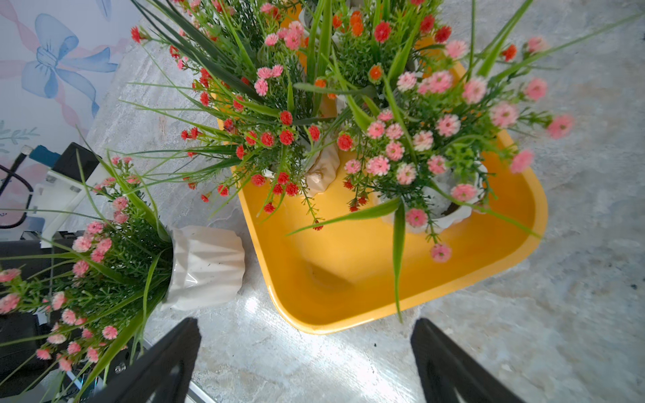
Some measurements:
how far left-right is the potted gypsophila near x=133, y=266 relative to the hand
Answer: Centering the tool tip on the potted gypsophila near x=133, y=266 calls for a sideways translation of 178 mm left.
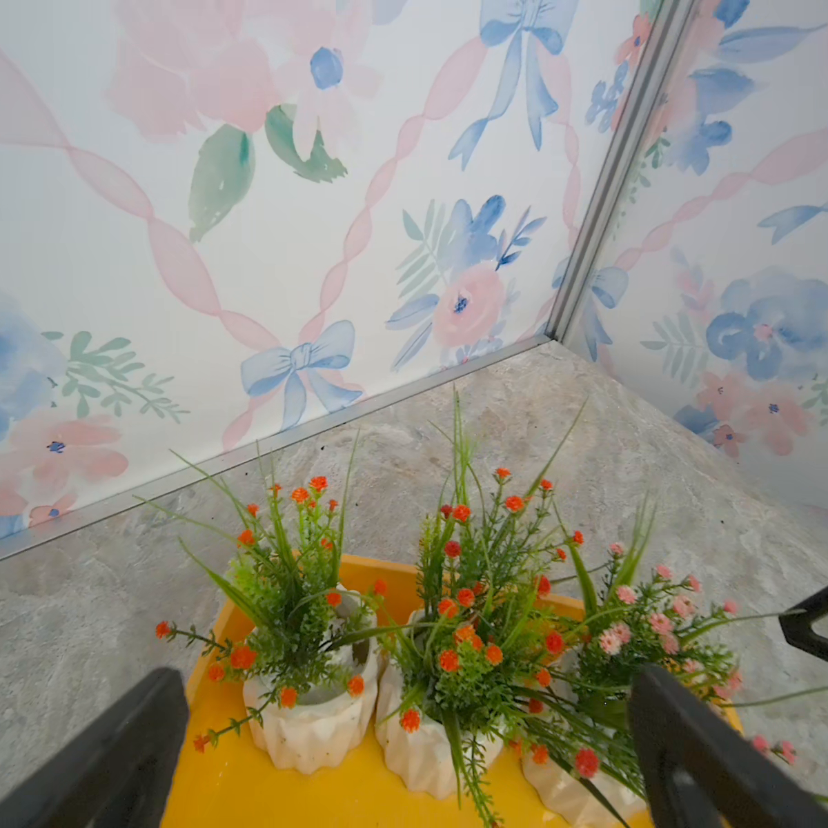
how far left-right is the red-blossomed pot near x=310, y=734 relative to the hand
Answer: Centering the tool tip on the red-blossomed pot near x=310, y=734 calls for a sideways translation of 58 mm left.
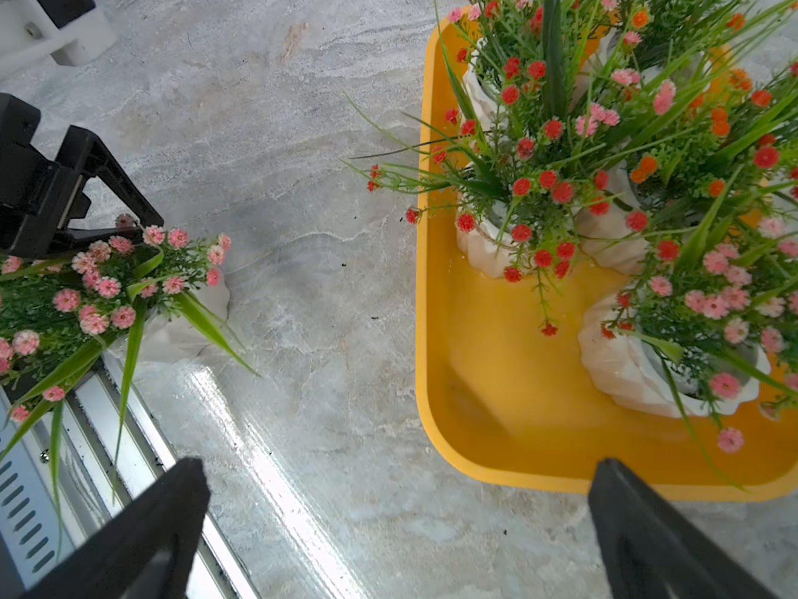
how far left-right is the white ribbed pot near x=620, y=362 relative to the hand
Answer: Centering the tool tip on the white ribbed pot near x=620, y=362 calls for a sideways translation of 148 mm right.
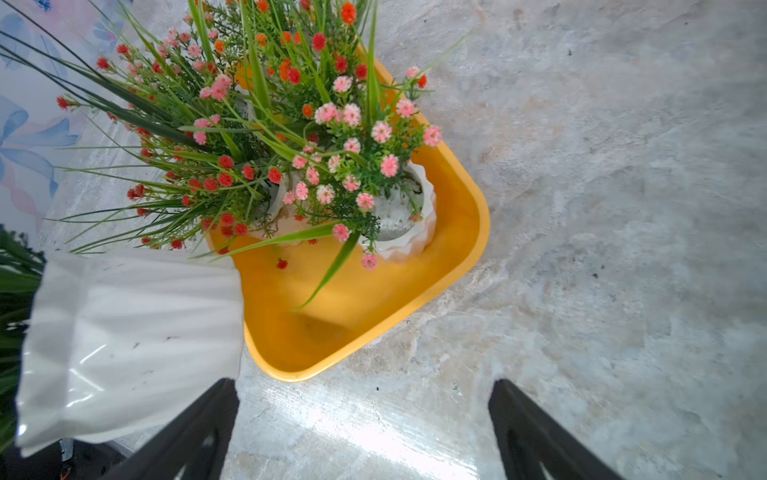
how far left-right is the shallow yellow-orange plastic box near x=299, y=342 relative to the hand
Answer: Centering the tool tip on the shallow yellow-orange plastic box near x=299, y=342 calls for a sideways translation of 81 mm left.
